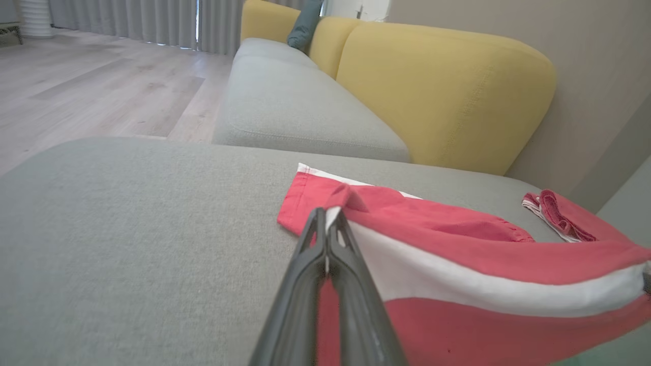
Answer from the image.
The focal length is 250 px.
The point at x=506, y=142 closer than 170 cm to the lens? Yep.
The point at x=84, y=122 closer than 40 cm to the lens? Nope.
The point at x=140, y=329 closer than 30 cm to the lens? Yep.
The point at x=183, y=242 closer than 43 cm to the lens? Yep.
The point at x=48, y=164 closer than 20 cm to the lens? Nope.
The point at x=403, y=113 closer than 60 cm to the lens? Nope.
